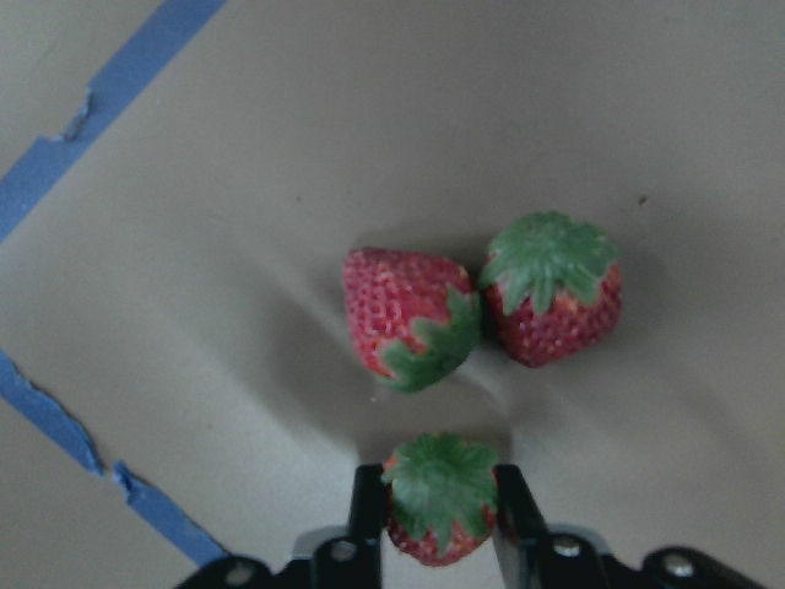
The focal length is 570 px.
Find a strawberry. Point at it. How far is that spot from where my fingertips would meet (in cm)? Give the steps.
Where the fingertips would meet: pixel (437, 501), depth ≈ 16.0 cm
Strawberry: pixel (548, 276), depth ≈ 12.0 cm
Ahead = object depth − fingertip depth = 12.0 − 16.0 = -4.0 cm
Right of the fingertips ≈ 2.0 cm
Down from the fingertips ≈ -6.2 cm
Distance = √(ahead² + right² + down²) = √((-4.0)² + 2.0² + (-6.2)²) = 7.6 cm
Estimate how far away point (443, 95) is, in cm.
13.8
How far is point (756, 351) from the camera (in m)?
0.154
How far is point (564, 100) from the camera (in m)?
0.139
